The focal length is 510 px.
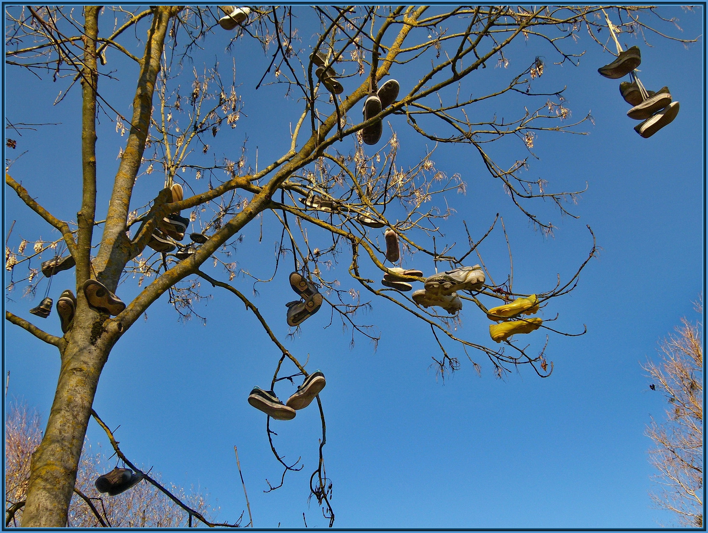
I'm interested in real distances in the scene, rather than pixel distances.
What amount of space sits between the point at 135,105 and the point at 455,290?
2.66 m

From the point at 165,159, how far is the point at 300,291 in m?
1.77

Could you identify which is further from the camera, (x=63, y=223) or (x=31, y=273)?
(x=31, y=273)

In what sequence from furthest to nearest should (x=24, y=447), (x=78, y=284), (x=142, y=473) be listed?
(x=24, y=447) > (x=142, y=473) > (x=78, y=284)

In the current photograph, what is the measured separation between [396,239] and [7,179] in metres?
2.50

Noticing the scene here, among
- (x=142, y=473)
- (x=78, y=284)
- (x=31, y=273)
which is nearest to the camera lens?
(x=78, y=284)

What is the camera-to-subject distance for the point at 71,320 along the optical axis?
9.50 feet

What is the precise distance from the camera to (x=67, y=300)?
2.84 m

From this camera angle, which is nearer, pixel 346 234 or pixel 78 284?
pixel 78 284

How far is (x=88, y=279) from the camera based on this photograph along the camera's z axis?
272 cm

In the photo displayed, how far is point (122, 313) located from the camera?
284cm

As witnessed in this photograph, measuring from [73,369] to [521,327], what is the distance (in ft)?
7.87

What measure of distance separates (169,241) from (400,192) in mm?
1767

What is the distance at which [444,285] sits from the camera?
9.48 ft

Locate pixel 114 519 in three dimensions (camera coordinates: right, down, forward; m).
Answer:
(-5.31, 5.60, 11.23)

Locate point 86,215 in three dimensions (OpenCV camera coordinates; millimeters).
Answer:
(-1522, -290, 2883)

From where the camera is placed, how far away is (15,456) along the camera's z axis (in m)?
10.4

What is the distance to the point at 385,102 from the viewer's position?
3617 mm

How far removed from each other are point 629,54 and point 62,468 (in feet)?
12.2

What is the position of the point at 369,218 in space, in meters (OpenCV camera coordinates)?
(0.11, -0.34, 3.60)

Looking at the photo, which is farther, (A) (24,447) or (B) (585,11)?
(A) (24,447)

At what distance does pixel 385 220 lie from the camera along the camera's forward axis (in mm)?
3246

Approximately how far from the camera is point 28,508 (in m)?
2.09
